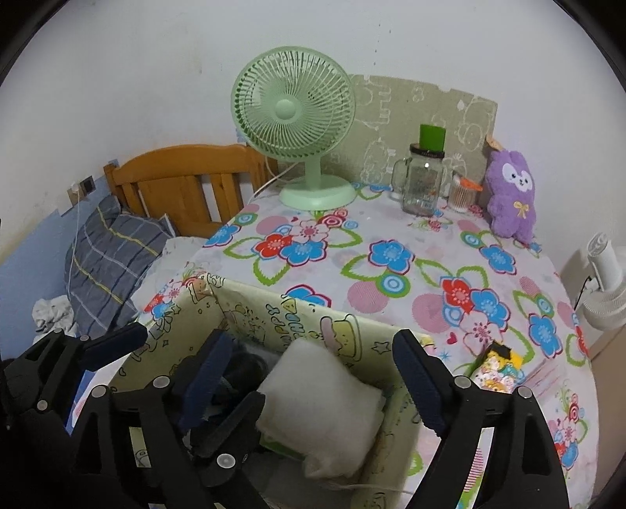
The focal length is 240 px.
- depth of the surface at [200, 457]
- It's roughly 2.5 inches from the lens.
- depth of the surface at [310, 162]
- It's roughly 18.8 inches from the lens.
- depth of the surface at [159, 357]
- It's roughly 6.1 inches from the lens.
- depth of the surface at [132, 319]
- It's roughly 24.7 inches from the lens.
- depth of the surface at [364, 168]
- It's roughly 22.4 inches from the lens.
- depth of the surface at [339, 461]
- It's roughly 4.2 inches from the lens.
